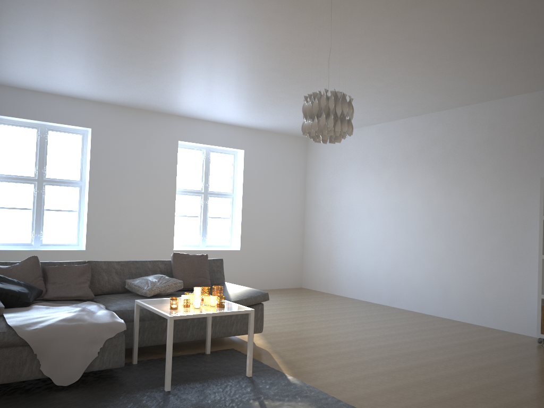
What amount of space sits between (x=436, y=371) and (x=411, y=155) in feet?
12.2

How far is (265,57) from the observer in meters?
4.63

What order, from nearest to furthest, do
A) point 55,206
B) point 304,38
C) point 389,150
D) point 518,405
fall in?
point 518,405 < point 304,38 < point 55,206 < point 389,150

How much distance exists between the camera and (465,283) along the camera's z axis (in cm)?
602

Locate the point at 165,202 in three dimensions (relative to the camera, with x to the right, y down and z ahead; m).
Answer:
(-1.64, -0.14, 7.26)

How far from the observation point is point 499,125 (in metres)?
5.74

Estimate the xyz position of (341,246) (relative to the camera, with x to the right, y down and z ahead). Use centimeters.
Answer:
(117, 60, 795)

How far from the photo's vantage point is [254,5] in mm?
3545

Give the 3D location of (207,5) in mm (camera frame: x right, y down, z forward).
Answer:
(-485, -1563, 3567)

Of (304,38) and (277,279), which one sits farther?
(277,279)

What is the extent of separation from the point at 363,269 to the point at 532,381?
3.89 m

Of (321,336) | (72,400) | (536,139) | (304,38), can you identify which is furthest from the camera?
(536,139)

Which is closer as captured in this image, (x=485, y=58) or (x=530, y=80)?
(x=485, y=58)

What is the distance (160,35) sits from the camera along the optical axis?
13.8ft

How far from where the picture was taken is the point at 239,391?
320 centimetres

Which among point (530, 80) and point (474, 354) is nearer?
point (474, 354)

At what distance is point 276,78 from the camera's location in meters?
5.30

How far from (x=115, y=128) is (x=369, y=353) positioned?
4756 mm

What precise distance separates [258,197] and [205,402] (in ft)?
17.9

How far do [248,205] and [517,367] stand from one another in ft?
16.3

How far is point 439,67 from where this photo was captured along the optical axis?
4719 mm

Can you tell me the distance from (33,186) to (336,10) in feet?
15.9

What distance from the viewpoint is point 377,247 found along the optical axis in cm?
728
